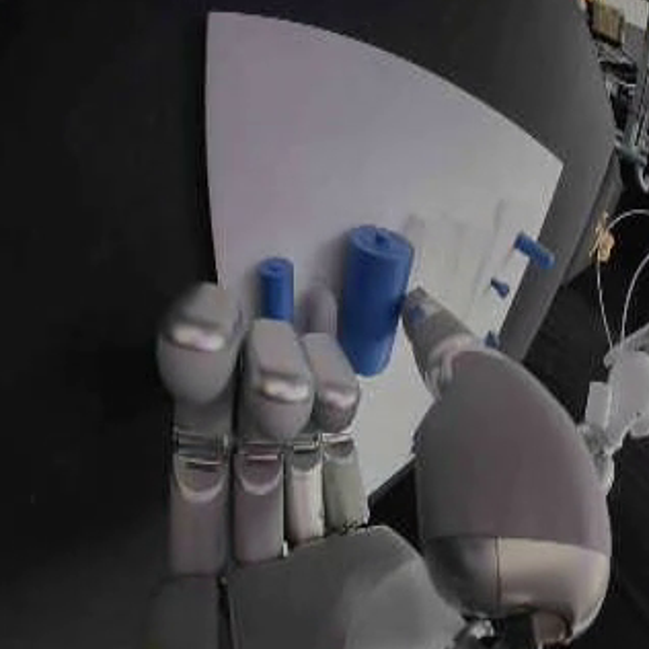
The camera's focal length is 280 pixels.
**So how much further back is the point at <514, 292> than the point at <136, 286>, then? Report lengths in cm. Round it. Leave out the unit.**
23

**How do the point at <571, 206> and the point at <370, 403> compare, which is closer to the camera?**
point at <370, 403>

**Could you estimate how much farther the point at <567, 218> is from the camera than the point at <155, 196>? Report lengths in cm. Round it. Leave out the unit.**
26

**What is the distance between the point at <514, 292> and the point at <370, 403>, measured point to point? Report lengths in cm. Round it. Leave out the unit.**
26

